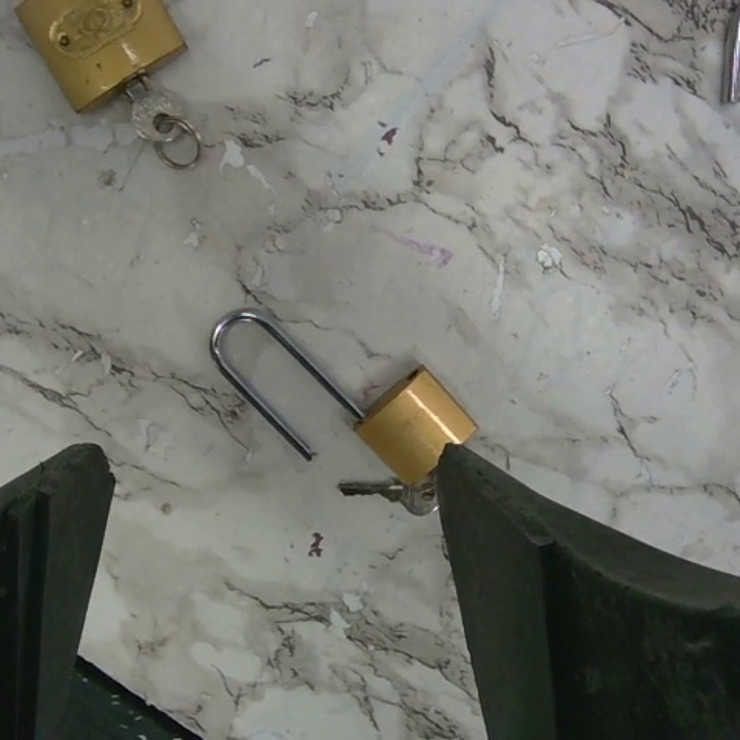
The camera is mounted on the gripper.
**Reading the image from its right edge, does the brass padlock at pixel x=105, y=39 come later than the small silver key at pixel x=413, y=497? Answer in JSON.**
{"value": "yes"}

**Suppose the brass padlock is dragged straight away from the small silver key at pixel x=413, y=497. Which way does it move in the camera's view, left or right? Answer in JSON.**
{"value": "left"}

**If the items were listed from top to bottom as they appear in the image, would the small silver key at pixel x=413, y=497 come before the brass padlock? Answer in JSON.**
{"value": "no"}

